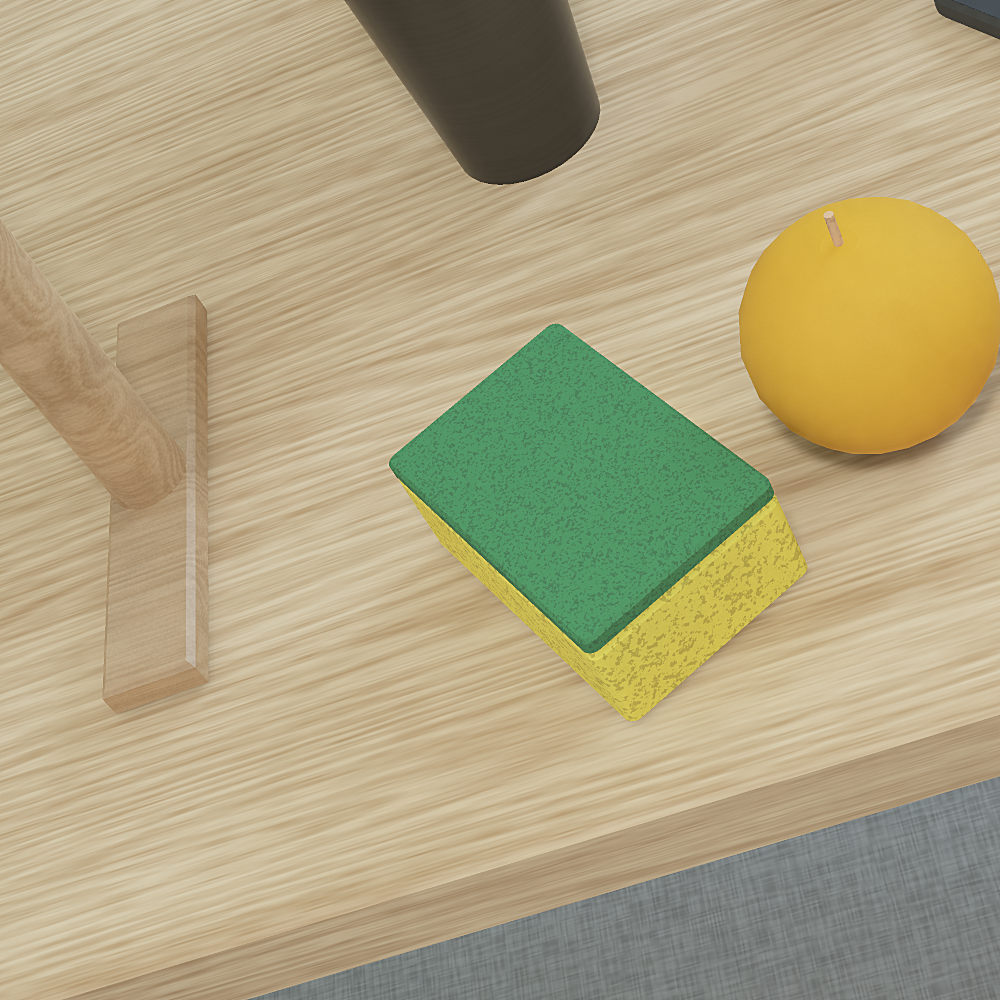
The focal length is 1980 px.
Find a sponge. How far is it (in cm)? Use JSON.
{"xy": [601, 518], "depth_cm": 49.9}
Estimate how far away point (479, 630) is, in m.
0.544
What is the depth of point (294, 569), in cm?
58.6
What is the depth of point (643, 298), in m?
0.600
